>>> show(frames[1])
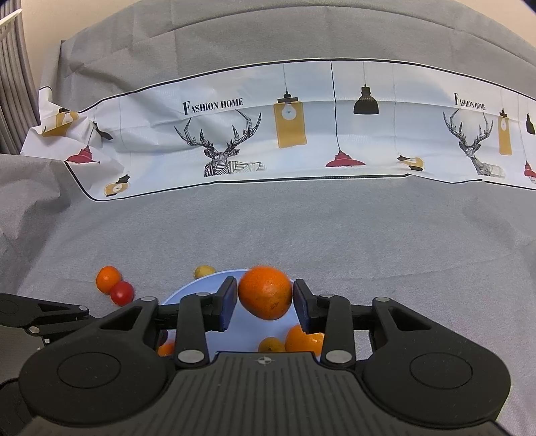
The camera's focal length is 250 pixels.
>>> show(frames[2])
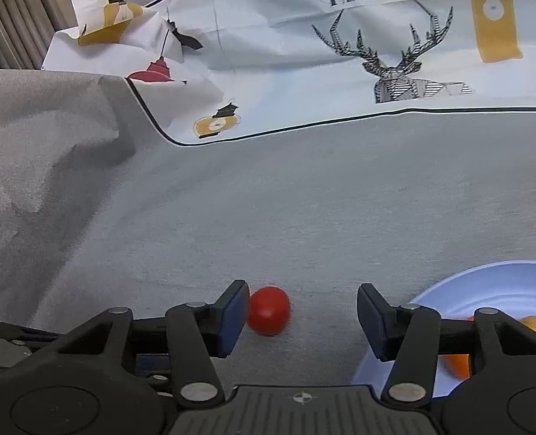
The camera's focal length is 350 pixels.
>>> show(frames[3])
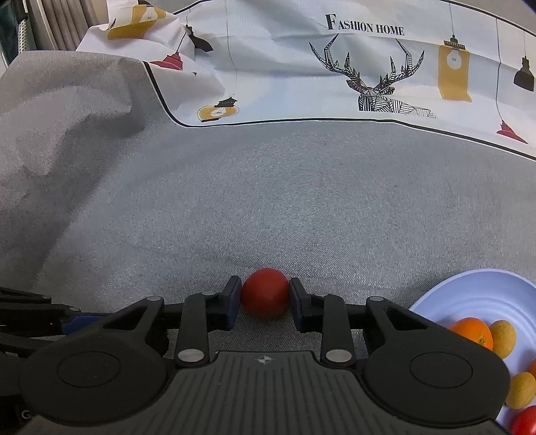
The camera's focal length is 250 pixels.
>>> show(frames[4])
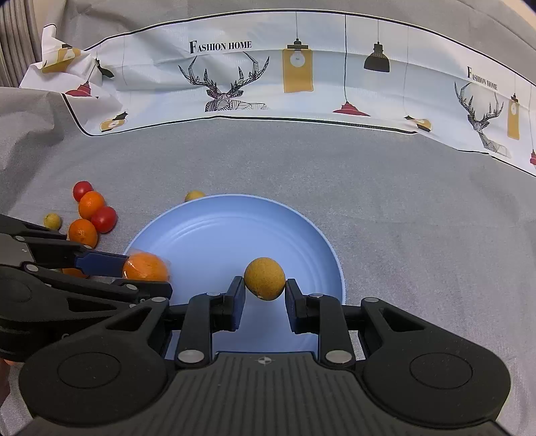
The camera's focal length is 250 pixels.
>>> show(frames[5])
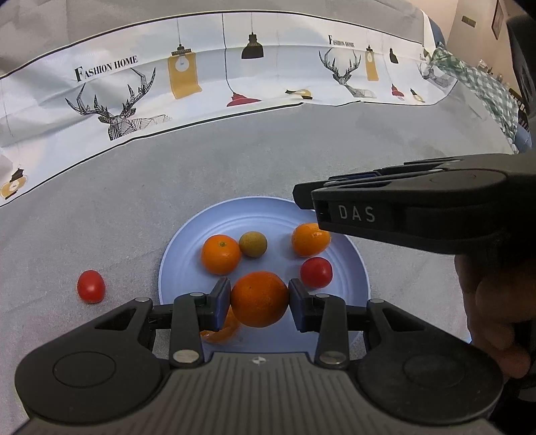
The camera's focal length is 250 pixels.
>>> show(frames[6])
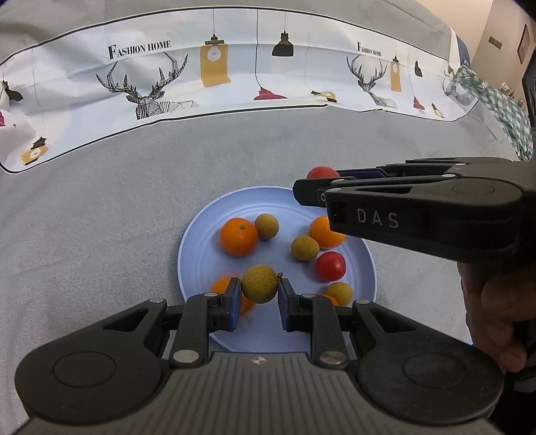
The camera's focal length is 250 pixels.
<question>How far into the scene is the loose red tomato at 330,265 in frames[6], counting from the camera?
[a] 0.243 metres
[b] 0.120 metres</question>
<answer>a</answer>
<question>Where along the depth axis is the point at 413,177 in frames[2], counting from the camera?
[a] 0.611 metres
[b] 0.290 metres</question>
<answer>b</answer>
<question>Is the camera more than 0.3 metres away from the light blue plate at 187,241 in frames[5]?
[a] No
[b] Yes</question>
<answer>a</answer>
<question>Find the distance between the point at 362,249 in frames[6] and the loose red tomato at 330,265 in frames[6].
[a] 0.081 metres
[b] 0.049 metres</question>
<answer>b</answer>
